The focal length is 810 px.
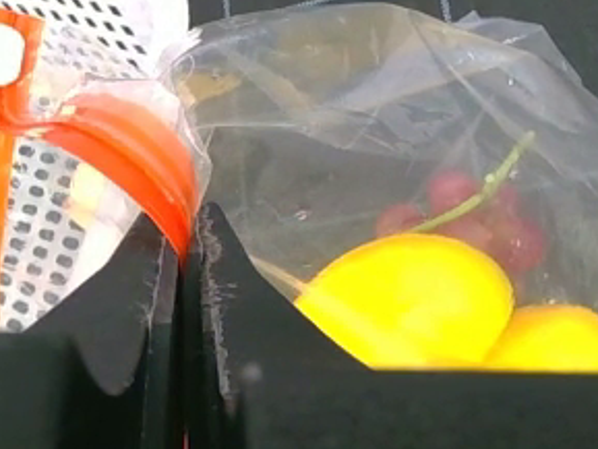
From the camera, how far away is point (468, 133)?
333 millimetres

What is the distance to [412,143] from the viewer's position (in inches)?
12.85

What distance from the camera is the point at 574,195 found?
323 mm

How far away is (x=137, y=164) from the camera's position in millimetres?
123

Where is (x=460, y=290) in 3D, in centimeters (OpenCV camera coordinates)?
(4.8, 1.9, 25.8)

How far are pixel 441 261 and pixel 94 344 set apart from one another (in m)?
0.19

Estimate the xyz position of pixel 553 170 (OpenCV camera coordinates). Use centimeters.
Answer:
(9.7, -2.2, 32.6)

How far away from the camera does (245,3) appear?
15.64 inches

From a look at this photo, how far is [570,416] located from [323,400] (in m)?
0.01

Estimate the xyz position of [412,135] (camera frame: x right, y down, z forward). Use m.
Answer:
(0.045, -0.036, 0.329)

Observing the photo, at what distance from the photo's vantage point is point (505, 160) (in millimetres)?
326

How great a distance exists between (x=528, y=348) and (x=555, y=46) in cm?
14.5

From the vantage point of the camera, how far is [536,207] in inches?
12.61

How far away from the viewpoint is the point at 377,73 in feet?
1.16

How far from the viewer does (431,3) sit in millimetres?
367

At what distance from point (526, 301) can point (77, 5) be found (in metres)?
0.21
